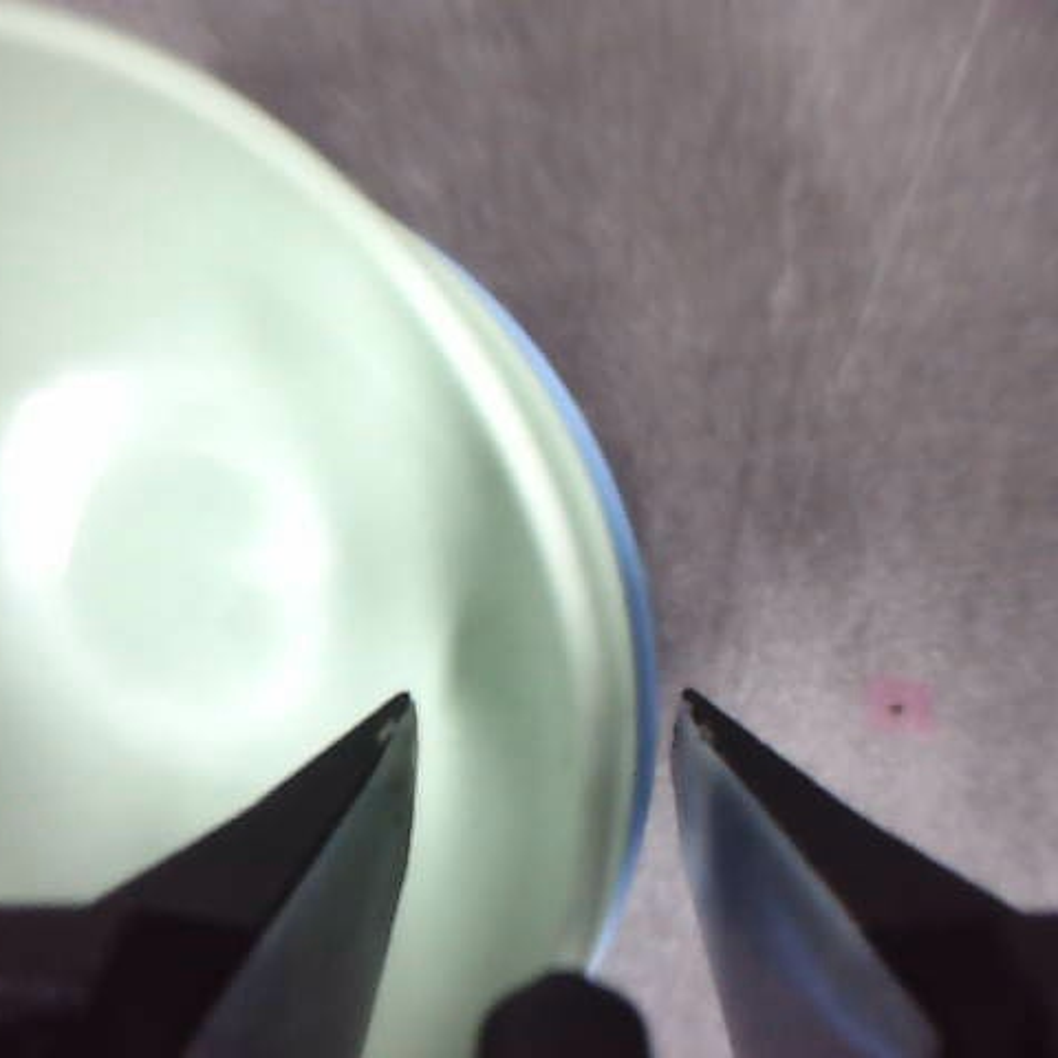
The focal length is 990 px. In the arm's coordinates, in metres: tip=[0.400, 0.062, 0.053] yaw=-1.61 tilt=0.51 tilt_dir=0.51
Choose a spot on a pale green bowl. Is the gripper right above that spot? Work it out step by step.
Pale green bowl: at (201, 472)
Spot straight below the gripper: (547, 717)
Offset right in the picture ≈ -0.073 m
Offset up in the picture ≈ 0.037 m
Picture right, in the arm's axes = (cos(yaw), sin(yaw)) = (cos(-1.61), sin(-1.61)) = (-0.039, -0.999)
Picture up, in the arm's axes = (-sin(yaw), cos(yaw)) = (0.999, -0.039)
Move = offset right × picture right + offset up × picture up = -0.073 × (-0.039, -0.999) + 0.037 × (0.999, -0.039) = (0.040, 0.071) m
New position = tip + move = (0.400, 0.062) + (0.040, 0.071) = (0.440, 0.133) m
Distance to move = √(0.040² + 0.071²) = 0.081 m
Lined up (within 0.02 m)? 0.081 ≥ 0.02, so no
